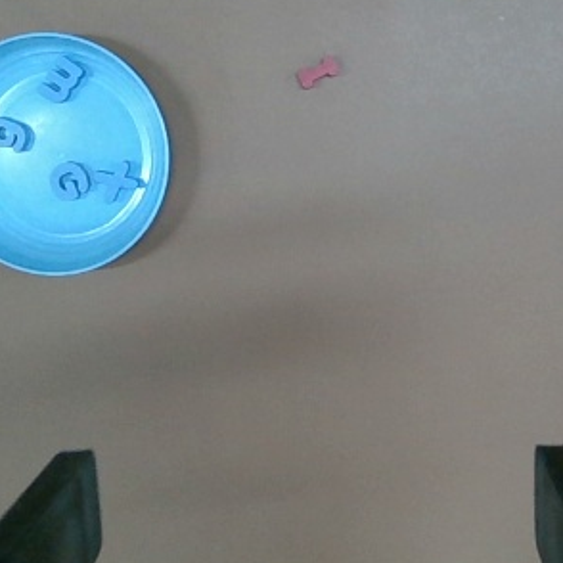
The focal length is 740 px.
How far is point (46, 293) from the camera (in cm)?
63.6
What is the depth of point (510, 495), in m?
0.641
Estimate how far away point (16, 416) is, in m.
0.647
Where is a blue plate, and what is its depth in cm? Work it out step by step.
Pixel: (50, 136)
Edges: (50, 33), (50, 274)
Size in the image = 274 - 33 = 241 px
Real size ≈ 19.7 cm
Depth = focal length × real size / size in the image = 740 × 19.7 / 241 = 60.5 cm
